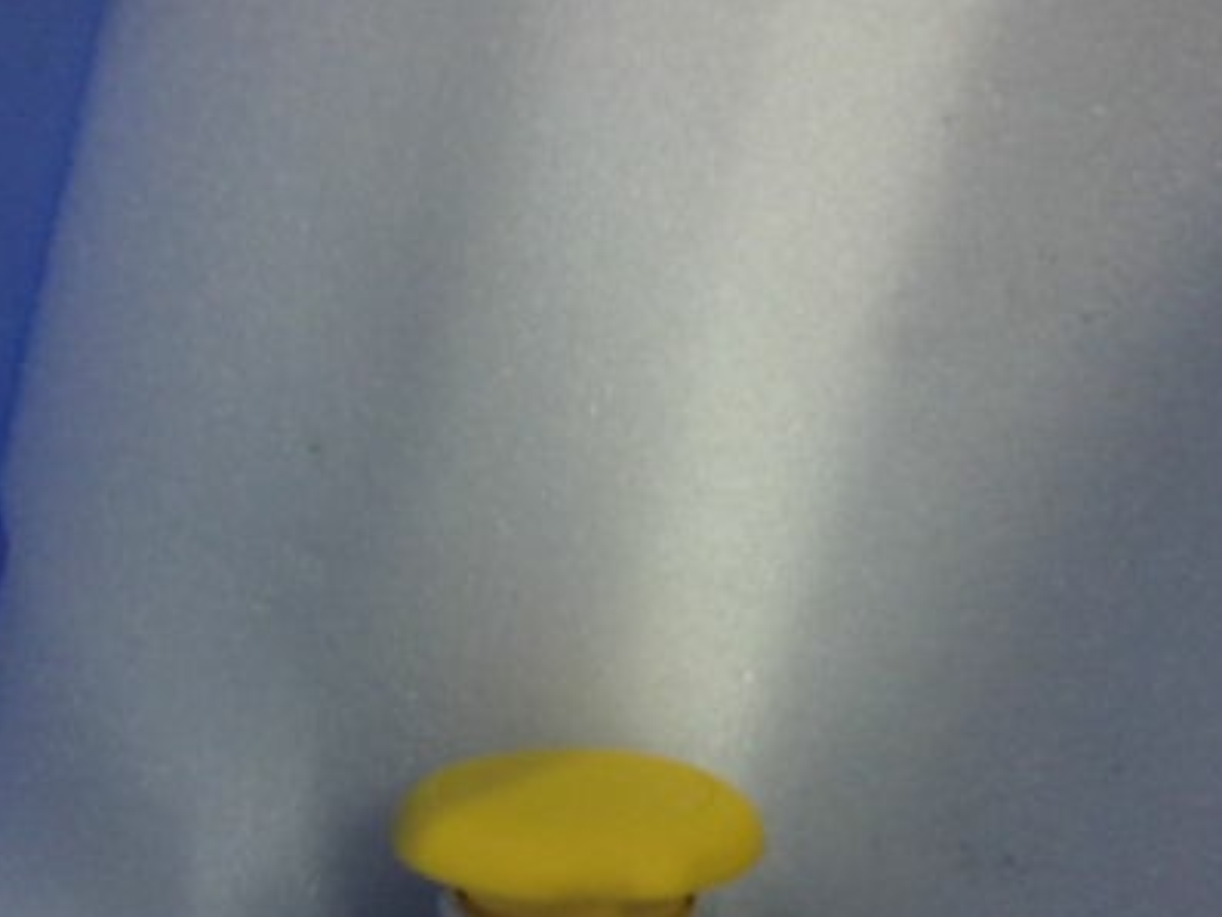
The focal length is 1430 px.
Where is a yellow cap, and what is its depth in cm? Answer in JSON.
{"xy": [567, 844], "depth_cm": 14.6}
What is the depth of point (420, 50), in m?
0.16
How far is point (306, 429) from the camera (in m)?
0.17
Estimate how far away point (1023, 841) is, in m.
0.17
